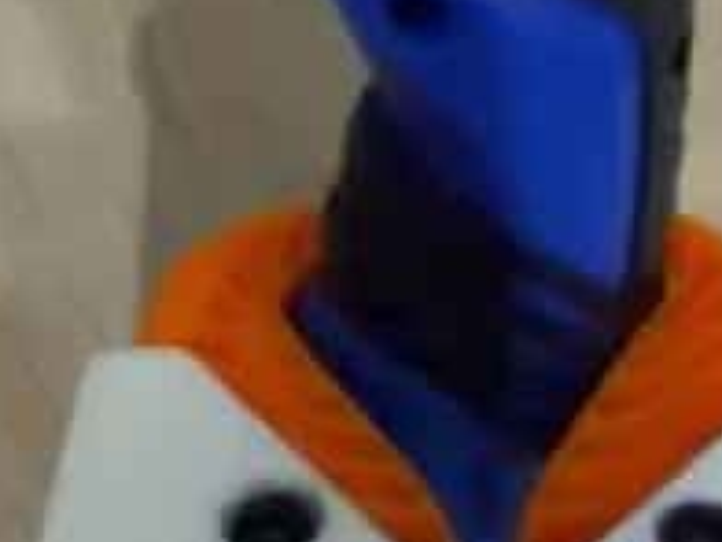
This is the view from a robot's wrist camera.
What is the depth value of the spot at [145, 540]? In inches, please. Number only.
4.8
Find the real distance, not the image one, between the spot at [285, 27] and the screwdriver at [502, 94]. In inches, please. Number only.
5.2
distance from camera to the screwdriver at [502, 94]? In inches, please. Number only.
5.7
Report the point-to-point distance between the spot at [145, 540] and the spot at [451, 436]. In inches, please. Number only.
1.9
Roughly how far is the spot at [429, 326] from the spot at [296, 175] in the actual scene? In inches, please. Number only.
5.2
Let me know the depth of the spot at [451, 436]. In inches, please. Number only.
6.3
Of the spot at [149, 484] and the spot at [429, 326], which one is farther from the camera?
spot at [429, 326]
